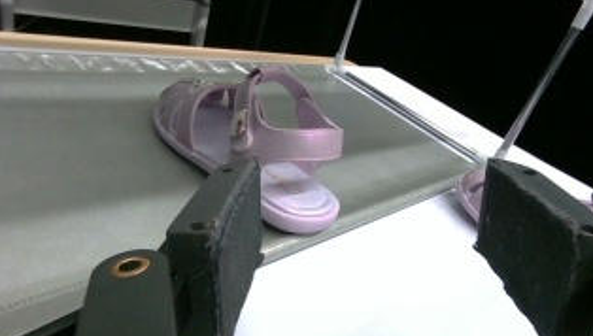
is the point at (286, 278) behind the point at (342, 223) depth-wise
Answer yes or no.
no
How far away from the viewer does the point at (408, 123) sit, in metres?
The distance between the camera and the point at (408, 123) comes out to 0.469m.
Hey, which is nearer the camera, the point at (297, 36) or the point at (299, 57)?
Between the point at (299, 57) and the point at (297, 36), the nearer to the camera turns out to be the point at (299, 57).
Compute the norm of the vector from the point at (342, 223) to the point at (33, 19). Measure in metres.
The distance separating the point at (342, 223) and the point at (33, 19) is roughly 1.813m.
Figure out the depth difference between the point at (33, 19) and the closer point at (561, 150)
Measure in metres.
The distance from the camera to the point at (33, 19) minus the distance to the point at (561, 150) comes out to 0.478m.
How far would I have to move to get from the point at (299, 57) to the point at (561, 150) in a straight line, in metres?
The direct distance between the point at (299, 57) and the point at (561, 150) works out to 0.997m.
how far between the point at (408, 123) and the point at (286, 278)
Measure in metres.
The point at (408, 123) and the point at (286, 278) sit about 0.302m from each other.
